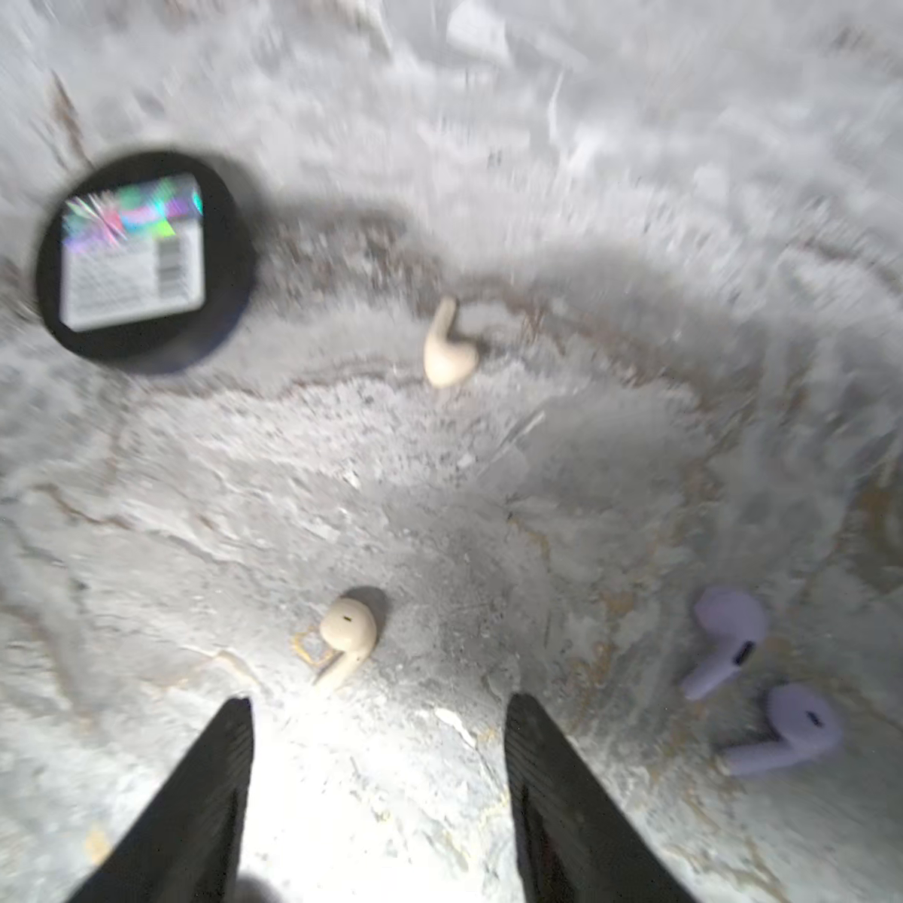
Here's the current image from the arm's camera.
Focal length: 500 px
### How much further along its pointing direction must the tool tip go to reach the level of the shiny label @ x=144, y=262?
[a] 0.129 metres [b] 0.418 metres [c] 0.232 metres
[a]

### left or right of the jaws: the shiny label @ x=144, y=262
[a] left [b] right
[a]

